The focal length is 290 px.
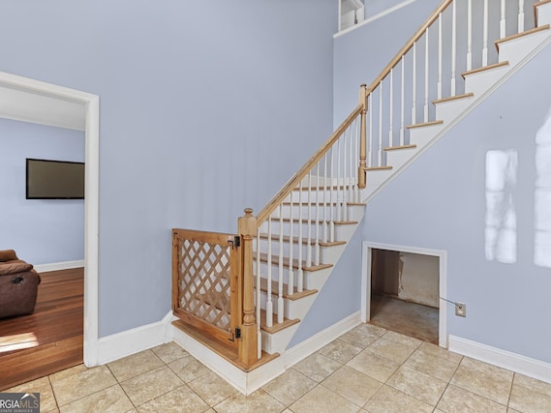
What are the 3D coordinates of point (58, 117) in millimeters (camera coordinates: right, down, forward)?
(-3480, -1433, 4774)

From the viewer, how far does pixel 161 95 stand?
2.56 m

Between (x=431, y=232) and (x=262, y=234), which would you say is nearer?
(x=431, y=232)

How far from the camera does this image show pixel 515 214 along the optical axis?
6.88ft

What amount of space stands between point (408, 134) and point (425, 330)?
7.58ft

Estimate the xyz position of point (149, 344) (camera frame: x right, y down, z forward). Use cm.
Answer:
(-107, 119, 250)

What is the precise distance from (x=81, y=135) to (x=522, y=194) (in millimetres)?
6561

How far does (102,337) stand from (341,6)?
548 centimetres

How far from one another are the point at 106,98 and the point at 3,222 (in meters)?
4.00

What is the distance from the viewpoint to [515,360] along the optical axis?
6.81 feet

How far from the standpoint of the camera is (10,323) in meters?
3.03

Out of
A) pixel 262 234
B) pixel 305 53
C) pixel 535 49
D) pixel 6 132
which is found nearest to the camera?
pixel 535 49

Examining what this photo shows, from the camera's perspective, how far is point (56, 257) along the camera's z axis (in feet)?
17.1

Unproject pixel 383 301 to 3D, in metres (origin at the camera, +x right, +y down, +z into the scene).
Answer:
(1.47, 1.28, 3.79)

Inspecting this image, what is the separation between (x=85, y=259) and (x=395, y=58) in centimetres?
324

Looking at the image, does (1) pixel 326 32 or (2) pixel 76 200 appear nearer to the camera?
(1) pixel 326 32

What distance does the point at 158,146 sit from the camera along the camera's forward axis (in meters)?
2.54

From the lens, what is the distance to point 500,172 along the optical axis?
7.14 ft

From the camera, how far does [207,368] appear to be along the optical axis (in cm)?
219

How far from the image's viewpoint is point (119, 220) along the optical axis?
235 cm

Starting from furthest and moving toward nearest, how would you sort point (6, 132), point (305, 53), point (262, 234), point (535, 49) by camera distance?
1. point (6, 132)
2. point (305, 53)
3. point (262, 234)
4. point (535, 49)

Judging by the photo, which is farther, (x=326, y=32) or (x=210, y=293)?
(x=326, y=32)

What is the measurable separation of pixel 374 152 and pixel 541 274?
2346 millimetres
